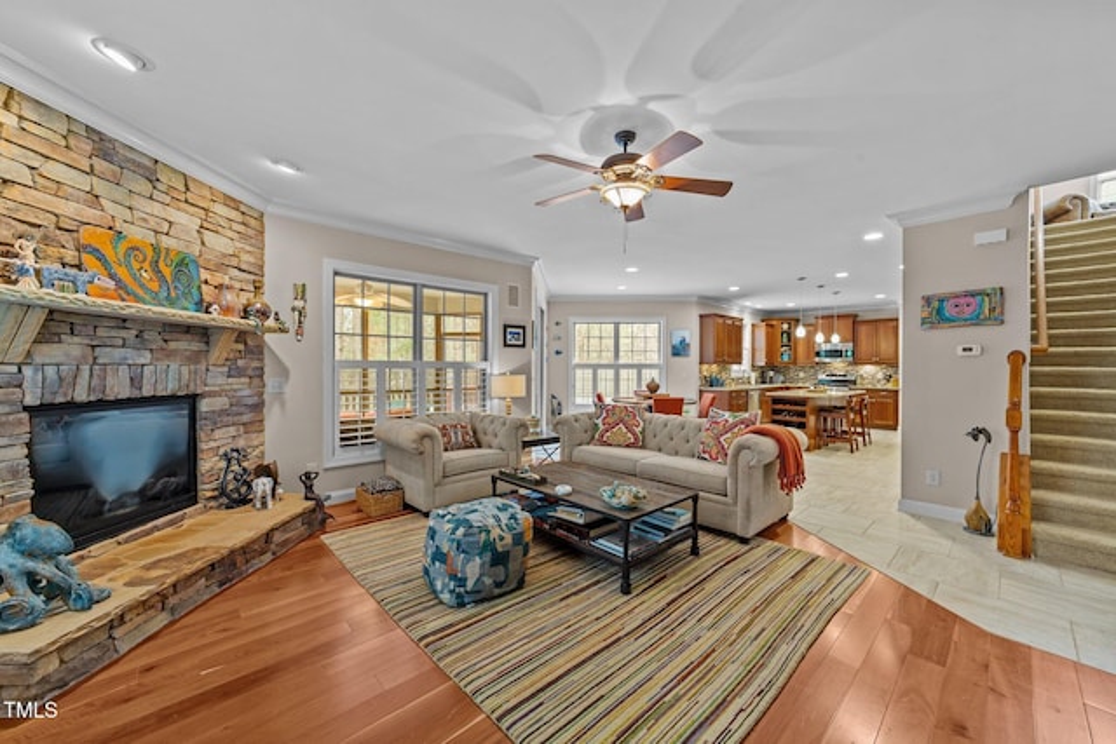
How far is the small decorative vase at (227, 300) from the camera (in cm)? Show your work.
Edges: (228, 282), (228, 317)
Real size ≈ 24.6 cm
Size in pixels = 317 − 282 = 35 px
Focal length ≈ 460 px
Depth = focal length × real size ÷ size in pixels = 460 × 24.6 ÷ 35 = 323.3 cm
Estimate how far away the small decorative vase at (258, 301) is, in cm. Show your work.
Edges: (258, 278), (258, 322)
Real size ≈ 32.3 cm
Size in pixels = 322 − 278 = 44 px
Depth = focal length × real size ÷ size in pixels = 460 × 32.3 ÷ 44 = 337.7 cm
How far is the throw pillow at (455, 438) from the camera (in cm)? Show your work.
Edges: (440, 436), (476, 436)
Real size ≈ 33.3 cm
Size in pixels = 476 − 440 = 36 px
Depth = focal length × real size ÷ size in pixels = 460 × 33.3 ÷ 36 = 425.5 cm
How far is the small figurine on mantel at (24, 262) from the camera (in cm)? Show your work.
Edges: (25, 235), (27, 289)
Real size ≈ 24.8 cm
Size in pixels = √((27 − 25)² + (289 − 235)²) = 54 px
Depth = focal length × real size ÷ size in pixels = 460 × 24.8 ÷ 54 = 211.3 cm
